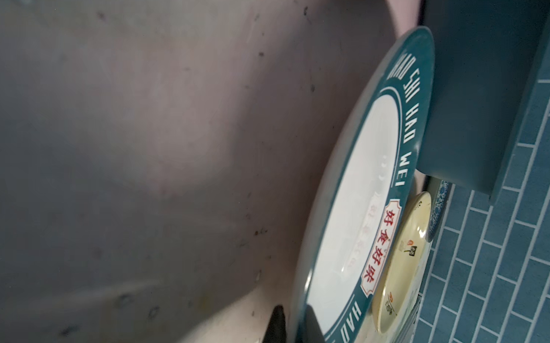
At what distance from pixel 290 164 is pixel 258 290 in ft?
0.17

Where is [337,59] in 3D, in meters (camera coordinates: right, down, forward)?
(0.028, -0.046, 0.109)

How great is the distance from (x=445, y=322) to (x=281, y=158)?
2.555 feet

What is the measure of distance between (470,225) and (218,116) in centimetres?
72.2

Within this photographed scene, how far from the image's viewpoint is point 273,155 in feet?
0.31

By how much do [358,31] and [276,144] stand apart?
0.229ft

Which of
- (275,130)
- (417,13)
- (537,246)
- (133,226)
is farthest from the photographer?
(537,246)

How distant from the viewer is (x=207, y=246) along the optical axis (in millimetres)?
83

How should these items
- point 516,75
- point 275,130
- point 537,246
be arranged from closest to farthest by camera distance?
point 275,130 < point 516,75 < point 537,246

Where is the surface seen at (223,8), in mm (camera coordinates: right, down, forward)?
(-14, -41, 68)

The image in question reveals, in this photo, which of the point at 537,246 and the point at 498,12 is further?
the point at 537,246

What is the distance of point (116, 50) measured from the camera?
0.05m

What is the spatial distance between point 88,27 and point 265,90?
0.05 m

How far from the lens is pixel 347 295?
0.17 meters

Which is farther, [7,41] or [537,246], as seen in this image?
[537,246]

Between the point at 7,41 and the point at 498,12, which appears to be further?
the point at 498,12

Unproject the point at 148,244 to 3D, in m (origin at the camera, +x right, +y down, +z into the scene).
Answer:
(-0.033, 0.018, 0.069)

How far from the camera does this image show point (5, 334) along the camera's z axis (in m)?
0.05

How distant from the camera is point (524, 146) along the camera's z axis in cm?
51.0

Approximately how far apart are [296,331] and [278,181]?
48 millimetres

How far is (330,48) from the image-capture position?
4.07 inches

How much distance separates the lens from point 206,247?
0.271 feet

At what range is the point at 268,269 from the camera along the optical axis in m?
0.11
